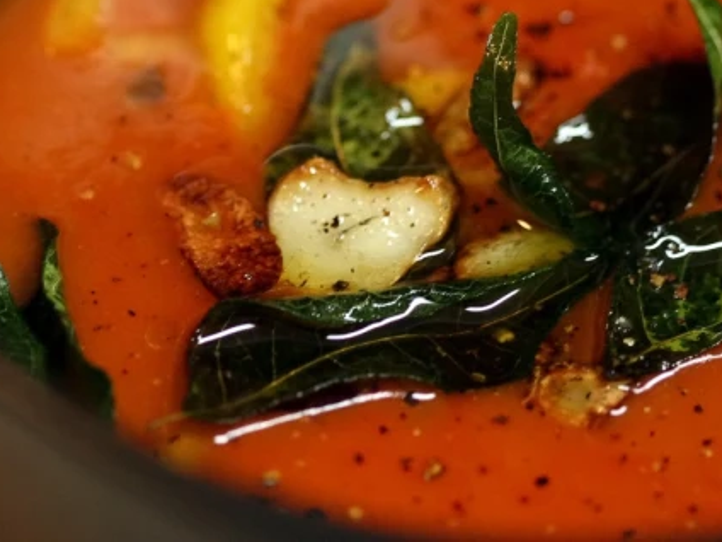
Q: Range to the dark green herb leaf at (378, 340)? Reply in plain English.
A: Its depth is about 20.0 centimeters.
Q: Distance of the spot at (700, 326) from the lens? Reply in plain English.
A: 20.6 centimeters from the camera.
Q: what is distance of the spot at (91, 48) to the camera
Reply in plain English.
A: Maybe 23.8 centimeters.
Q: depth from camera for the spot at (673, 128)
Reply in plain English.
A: It's roughly 22.8 centimeters from the lens.
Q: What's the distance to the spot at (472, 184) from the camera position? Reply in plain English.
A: 22.0 centimeters or so.
